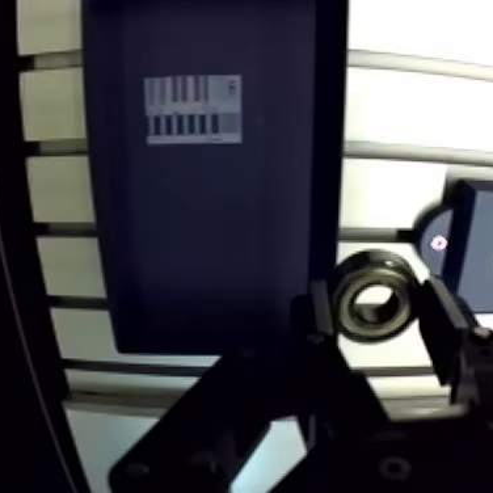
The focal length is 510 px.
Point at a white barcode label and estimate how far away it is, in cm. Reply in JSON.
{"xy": [190, 109], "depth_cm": 24.7}
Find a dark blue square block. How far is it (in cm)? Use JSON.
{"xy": [477, 256], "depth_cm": 26.9}
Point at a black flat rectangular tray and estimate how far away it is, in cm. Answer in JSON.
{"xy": [209, 197], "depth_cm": 26.7}
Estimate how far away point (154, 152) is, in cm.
25.6
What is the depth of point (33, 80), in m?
0.24
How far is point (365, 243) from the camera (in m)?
0.29
